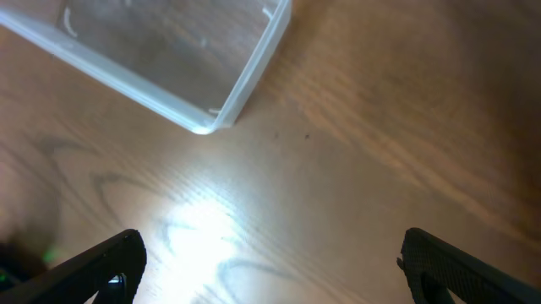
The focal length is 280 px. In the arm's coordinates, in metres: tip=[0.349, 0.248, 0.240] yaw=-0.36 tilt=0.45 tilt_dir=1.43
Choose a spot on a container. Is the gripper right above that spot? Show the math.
Container: pixel (179, 51)
Going straight down, the gripper lands at: (289, 180)
Error right in the picture: about -0.145 m
Error up in the picture: about 0.166 m
Picture right, in the arm's axes = (cos(yaw), sin(yaw)) = (cos(-0.36), sin(-0.36)) = (0.936, -0.352)
Picture up, in the arm's axes = (-sin(yaw), cos(yaw)) = (0.352, 0.936)
Move = error right * picture right + error up * picture up = -0.145 * (0.936, -0.352) + 0.166 * (0.352, 0.936) = (-0.077, 0.206) m
Goal = tip + move = (0.349, 0.248) + (-0.077, 0.206) = (0.272, 0.454) m
Distance to move = sqrt((-0.077)^2 + 0.206^2) = 0.220 m
Lined up (within 0.02 m)? 0.220 >= 0.02, so no
